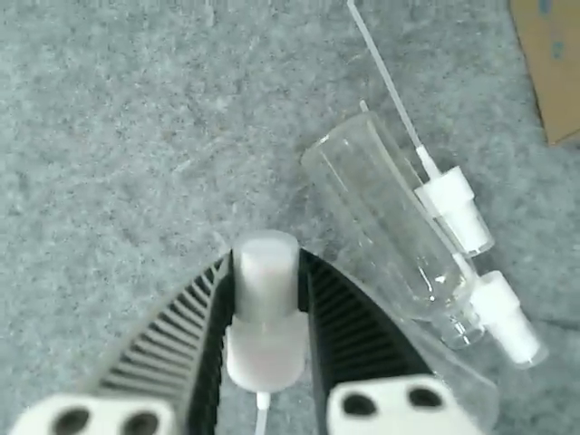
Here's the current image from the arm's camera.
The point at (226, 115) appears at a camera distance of 24 cm.
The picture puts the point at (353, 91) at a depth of 23 cm.
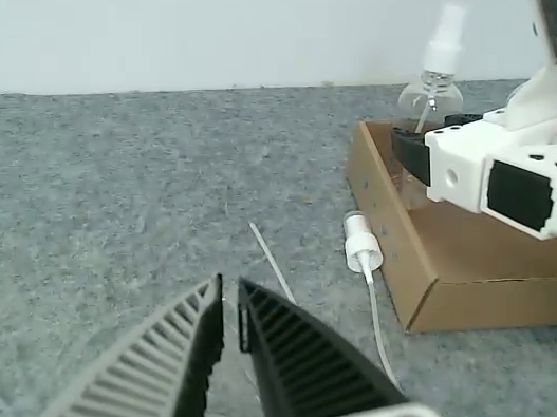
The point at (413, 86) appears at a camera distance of 33 cm.
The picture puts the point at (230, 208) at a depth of 36 cm.
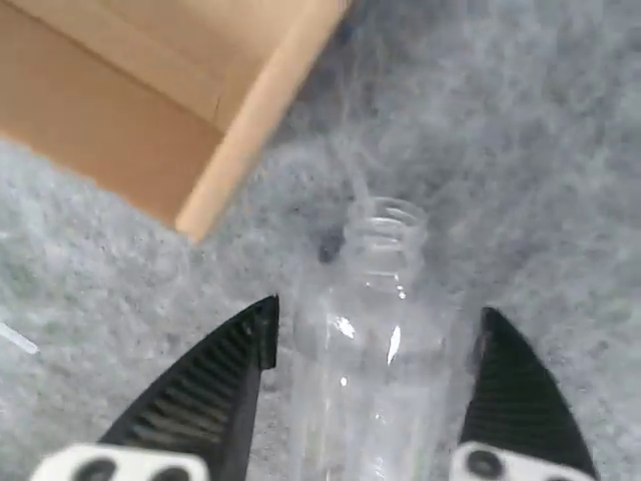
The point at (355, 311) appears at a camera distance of 14 cm.
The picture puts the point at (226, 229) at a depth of 13 cm.
